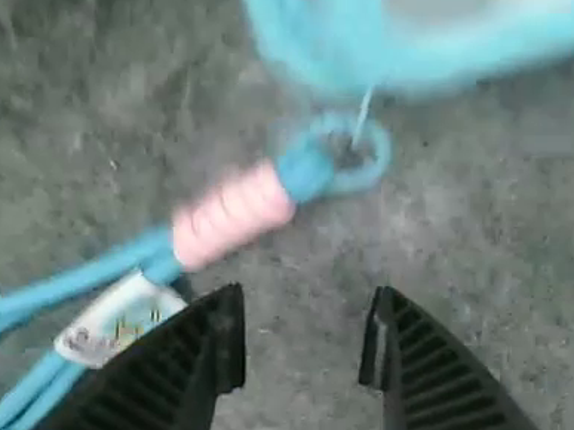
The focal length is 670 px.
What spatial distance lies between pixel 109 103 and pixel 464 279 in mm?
112

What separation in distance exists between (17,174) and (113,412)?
0.330 ft

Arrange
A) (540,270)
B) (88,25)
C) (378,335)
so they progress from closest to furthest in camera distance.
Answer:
(378,335) < (88,25) < (540,270)

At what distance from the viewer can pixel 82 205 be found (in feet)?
0.590

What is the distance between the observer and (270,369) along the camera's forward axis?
0.191m

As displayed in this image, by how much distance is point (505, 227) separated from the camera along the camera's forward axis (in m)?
0.194

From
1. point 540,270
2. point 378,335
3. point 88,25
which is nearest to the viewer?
point 378,335

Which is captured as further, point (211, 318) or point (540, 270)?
point (540, 270)

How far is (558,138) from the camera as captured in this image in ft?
0.633

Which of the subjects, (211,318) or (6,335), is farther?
(6,335)

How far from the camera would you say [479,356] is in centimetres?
19.8

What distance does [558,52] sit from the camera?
19.0 cm

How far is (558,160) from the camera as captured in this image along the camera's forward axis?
19.4cm

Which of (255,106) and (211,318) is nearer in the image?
(211,318)

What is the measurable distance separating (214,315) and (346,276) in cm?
7.5

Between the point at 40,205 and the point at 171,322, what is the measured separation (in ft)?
0.260

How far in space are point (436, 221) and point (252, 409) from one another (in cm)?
7.5

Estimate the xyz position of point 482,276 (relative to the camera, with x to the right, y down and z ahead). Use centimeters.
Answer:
(5.7, 1.8, 19.5)

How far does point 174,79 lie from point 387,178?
65 millimetres

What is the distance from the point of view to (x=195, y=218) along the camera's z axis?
0.590 feet

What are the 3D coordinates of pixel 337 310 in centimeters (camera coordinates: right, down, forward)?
(1.4, 2.7, 19.1)

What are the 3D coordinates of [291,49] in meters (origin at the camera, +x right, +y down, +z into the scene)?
(0.001, -0.045, 0.179)

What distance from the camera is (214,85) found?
0.590 ft
